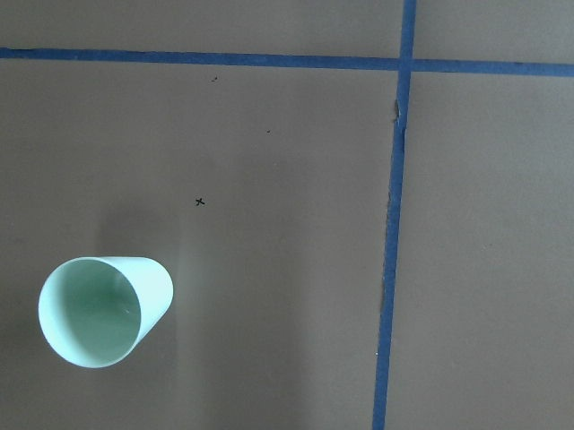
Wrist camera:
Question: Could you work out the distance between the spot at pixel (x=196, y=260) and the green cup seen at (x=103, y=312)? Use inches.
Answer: ~3.5 in

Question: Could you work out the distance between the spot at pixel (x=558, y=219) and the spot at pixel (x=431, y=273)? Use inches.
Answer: ~4.2 in

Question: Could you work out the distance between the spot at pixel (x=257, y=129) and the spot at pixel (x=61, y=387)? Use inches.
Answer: ~11.5 in

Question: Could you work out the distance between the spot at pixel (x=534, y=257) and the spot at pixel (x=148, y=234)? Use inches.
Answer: ~12.6 in

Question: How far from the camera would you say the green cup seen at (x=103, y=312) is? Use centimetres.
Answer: ~34.9 cm

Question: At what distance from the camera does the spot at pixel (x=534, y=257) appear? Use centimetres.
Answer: ~33.0 cm

